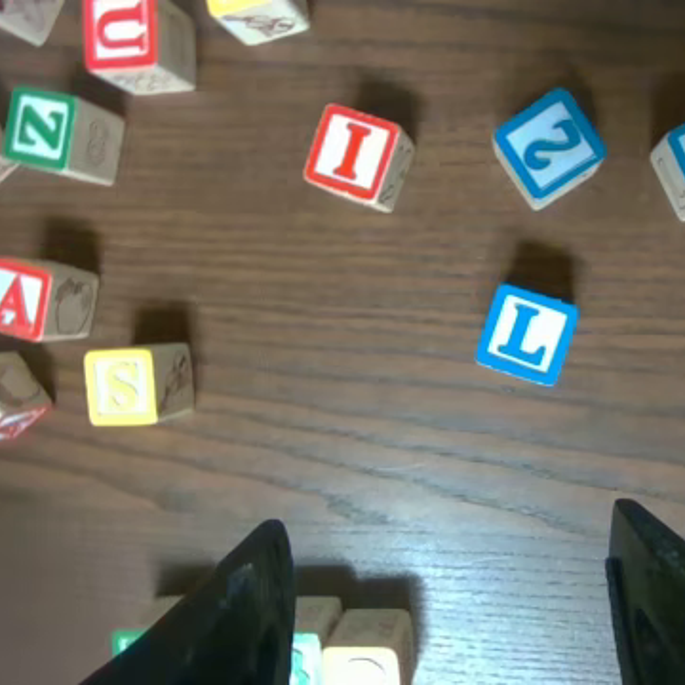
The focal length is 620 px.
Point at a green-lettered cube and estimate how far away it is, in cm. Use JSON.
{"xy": [65, 134], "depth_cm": 24.3}
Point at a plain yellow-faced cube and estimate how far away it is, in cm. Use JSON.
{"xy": [137, 377], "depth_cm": 24.4}
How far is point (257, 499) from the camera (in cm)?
27.3
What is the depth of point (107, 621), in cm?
28.8
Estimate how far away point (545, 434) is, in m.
0.252
